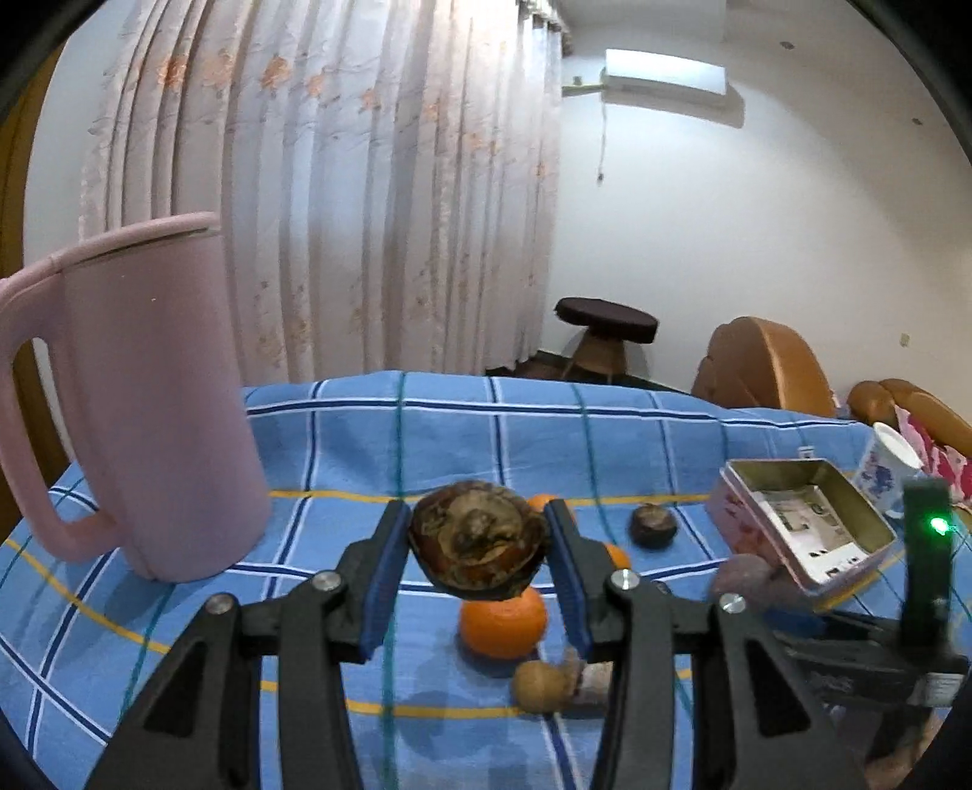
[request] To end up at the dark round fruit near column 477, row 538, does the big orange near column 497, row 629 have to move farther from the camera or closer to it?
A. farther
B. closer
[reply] B
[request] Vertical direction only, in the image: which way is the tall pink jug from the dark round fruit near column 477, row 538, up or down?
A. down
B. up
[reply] B
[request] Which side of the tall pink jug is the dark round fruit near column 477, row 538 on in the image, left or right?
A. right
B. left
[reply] A
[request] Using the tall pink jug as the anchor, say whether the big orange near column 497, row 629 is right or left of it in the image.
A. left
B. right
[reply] B
